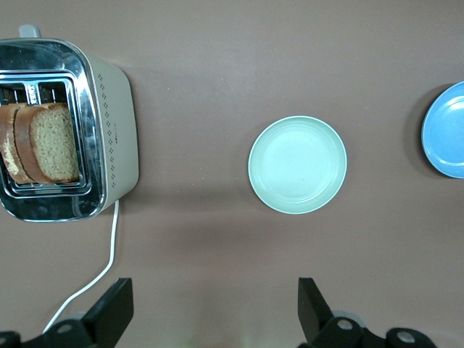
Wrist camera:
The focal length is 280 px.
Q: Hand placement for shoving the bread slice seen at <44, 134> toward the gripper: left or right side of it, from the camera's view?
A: left
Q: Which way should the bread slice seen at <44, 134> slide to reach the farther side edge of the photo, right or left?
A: right
